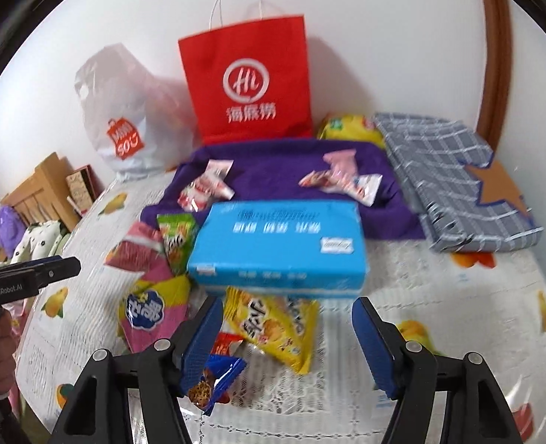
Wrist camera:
Between the blue tissue pack at (282, 247) and the small blue packet at (211, 381), the more distant from the lens is the blue tissue pack.
The actual distance between the small blue packet at (211, 381) and the yellow packet at (275, 326) is close to 0.064 metres.
The real-world distance between the blue tissue pack at (282, 247) and the folded grey checked cloth at (457, 181) is approximately 0.326 metres.
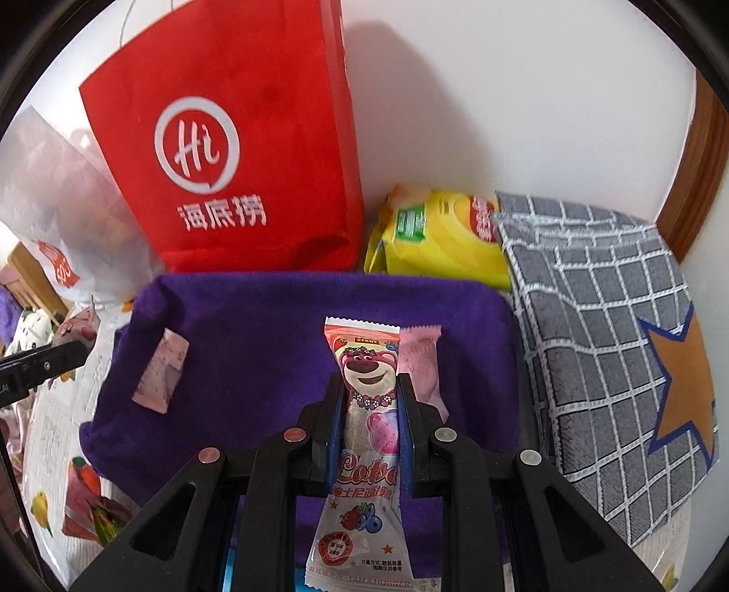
Between the spot at pixel (524, 230) and the bear-print snack stick at (366, 432), the more distant from the lens is the spot at pixel (524, 230).
The actual distance between the spot at pixel (502, 170) and the bear-print snack stick at (366, 432) is close to 0.301 metres.
The real-world distance between the spot at pixel (314, 307) and the spot at pixel (153, 178) is approximately 0.192 metres.
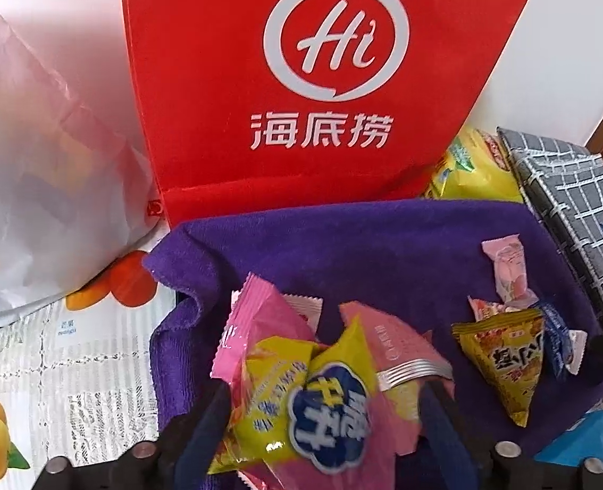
Between the red paper bag at (332, 68) and the blue label at (316, 408), the more distant from the lens is the red paper bag.
The actual distance between the triangular yellow packet at (507, 355) and the purple cloth at (385, 243) is close to 0.129 metres.
The real-world distance between the red paper bag at (332, 68) and the spot at pixel (82, 284) is approximately 0.228 metres.
